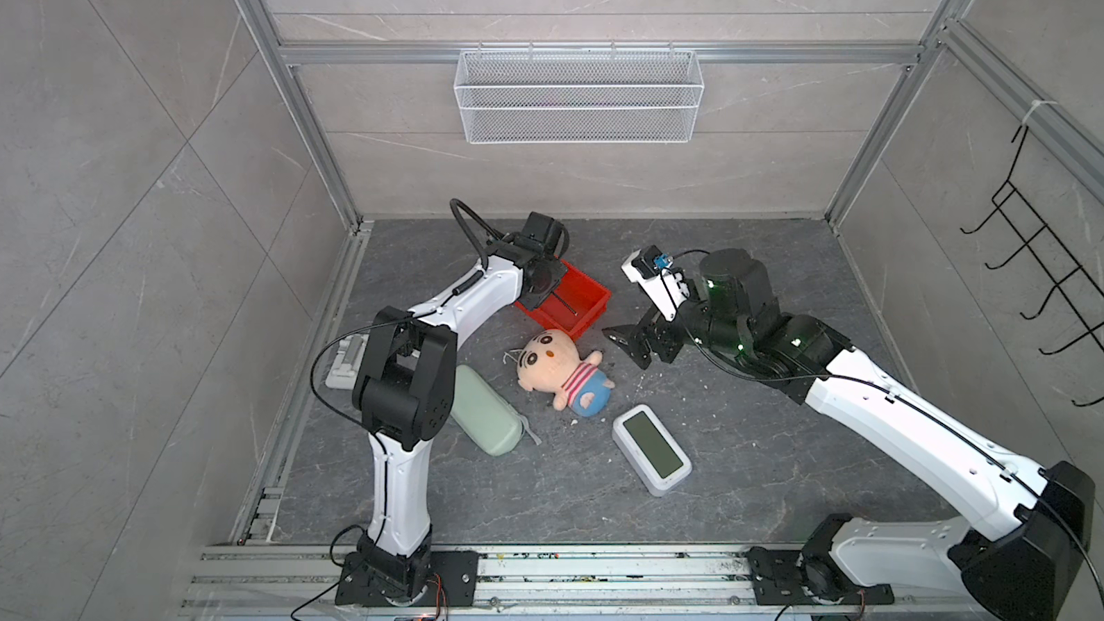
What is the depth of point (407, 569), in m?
0.646
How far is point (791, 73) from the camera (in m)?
0.990
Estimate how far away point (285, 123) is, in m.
1.002
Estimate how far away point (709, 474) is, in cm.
85.0
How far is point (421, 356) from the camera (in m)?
0.527
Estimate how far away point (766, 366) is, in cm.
52.2
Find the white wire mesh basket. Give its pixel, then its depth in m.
(639, 102), 0.904 m
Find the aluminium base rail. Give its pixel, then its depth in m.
(242, 597), 0.740 m
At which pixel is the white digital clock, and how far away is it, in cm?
(662, 464), 81.7 cm
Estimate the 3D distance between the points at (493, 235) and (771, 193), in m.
0.717
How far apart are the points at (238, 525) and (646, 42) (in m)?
1.101
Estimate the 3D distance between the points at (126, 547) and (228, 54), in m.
0.727
